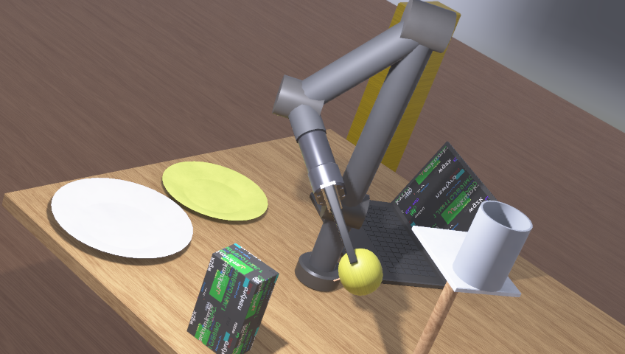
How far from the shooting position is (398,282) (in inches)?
74.52

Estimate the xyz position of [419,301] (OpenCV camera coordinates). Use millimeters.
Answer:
(213, 247, 1873)

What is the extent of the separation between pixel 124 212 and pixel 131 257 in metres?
0.178

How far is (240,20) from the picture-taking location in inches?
205.72

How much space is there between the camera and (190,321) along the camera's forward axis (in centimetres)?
154.0

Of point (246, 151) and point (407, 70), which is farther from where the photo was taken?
point (246, 151)

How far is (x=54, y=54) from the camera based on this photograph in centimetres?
402.6

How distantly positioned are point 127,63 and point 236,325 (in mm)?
2893

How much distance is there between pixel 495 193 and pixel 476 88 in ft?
4.644

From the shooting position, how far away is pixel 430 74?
298.1cm

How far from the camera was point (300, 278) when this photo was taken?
5.859 ft

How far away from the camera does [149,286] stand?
1.624 meters

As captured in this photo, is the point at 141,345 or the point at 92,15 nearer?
the point at 141,345

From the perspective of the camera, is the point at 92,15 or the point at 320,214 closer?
the point at 320,214

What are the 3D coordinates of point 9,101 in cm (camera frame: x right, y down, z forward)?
(-113.8, -28.3, 353.2)

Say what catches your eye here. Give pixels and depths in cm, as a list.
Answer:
- mug (491, 245): 130.7 cm

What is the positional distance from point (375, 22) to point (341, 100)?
5.102 feet

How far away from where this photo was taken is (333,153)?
2.358m
